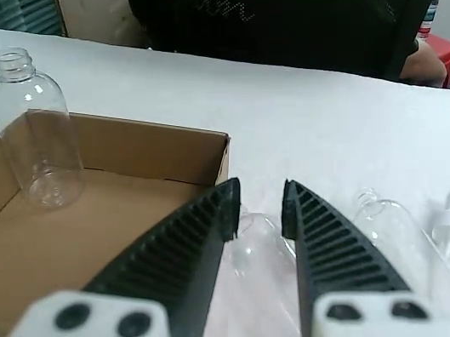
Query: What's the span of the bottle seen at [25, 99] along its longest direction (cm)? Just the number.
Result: 10.9
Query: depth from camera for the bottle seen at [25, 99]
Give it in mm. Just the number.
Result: 226
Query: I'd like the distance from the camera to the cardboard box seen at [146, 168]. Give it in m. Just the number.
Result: 0.291
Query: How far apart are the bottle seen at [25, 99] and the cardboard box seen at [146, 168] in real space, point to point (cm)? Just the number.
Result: 9.5
